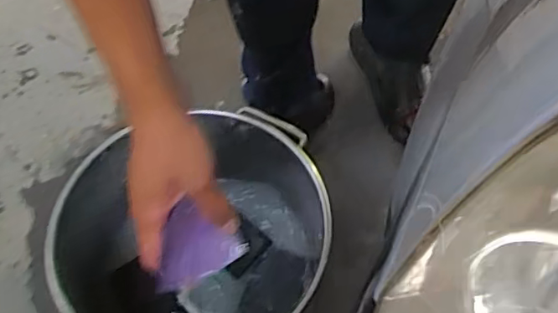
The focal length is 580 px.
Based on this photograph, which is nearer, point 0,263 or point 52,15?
point 0,263

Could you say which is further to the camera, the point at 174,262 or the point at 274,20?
the point at 274,20

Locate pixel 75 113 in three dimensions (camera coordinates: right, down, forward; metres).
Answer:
(-0.376, -0.080, 1.072)

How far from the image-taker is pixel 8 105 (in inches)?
44.00

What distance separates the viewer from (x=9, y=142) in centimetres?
107.1

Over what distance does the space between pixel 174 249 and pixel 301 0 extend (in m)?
0.445

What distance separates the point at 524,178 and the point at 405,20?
72.8cm

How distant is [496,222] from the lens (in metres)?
0.228

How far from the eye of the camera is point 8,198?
1.015 metres

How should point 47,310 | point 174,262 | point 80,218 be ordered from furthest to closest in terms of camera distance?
point 47,310 > point 80,218 > point 174,262

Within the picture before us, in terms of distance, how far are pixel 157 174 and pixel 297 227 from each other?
1.345 ft

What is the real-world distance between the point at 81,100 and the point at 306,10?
1.669 feet

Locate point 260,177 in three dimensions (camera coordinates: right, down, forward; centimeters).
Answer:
(-2.6, 3.0, 80.3)

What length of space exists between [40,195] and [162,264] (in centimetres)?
66.4

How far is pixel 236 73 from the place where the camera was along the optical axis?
1260 mm

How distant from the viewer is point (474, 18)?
43.4 centimetres

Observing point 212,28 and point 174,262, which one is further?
point 212,28

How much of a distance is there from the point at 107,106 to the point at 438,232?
912 millimetres

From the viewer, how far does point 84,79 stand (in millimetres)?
1121

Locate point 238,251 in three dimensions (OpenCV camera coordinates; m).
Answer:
(-0.033, 0.077, 0.468)

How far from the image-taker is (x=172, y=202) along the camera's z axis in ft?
1.452

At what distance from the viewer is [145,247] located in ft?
1.458

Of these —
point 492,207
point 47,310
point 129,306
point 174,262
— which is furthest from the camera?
point 47,310
